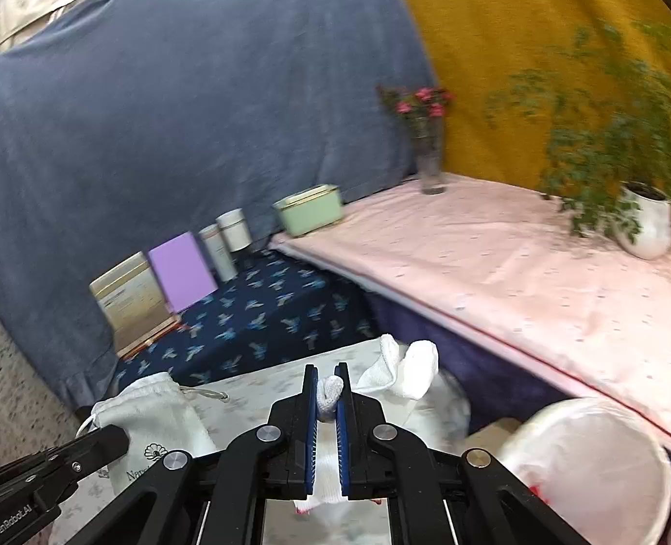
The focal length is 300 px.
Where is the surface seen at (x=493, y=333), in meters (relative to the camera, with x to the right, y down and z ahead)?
(0.225, 0.082, 0.378)

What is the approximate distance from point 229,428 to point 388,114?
112.6cm

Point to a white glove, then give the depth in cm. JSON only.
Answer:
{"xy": [403, 367], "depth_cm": 15.0}

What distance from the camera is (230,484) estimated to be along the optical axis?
5.3 cm

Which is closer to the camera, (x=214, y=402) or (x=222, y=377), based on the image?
(x=214, y=402)

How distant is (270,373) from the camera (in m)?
0.475

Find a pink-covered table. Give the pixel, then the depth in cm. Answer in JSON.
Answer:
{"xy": [520, 275], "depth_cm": 47.0}

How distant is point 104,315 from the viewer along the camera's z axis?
751 millimetres

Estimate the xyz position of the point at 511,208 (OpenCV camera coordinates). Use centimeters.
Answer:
(50.7, -19.5, 75.0)

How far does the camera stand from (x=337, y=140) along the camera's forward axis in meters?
1.026

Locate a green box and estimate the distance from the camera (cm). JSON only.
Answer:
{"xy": [311, 212], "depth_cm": 90.1}

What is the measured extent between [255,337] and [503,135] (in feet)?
3.241

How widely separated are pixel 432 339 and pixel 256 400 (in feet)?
1.623

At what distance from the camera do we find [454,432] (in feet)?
1.651

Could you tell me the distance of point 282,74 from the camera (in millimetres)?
849

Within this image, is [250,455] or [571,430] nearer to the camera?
[250,455]

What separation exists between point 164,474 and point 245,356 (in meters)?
0.685

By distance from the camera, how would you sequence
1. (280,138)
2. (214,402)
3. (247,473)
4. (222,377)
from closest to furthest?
(247,473), (214,402), (222,377), (280,138)

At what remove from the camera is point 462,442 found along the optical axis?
0.490 metres

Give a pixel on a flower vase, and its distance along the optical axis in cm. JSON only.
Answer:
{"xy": [427, 168], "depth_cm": 101.2}

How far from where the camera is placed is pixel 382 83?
0.968 metres

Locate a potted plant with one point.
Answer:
(641, 217)
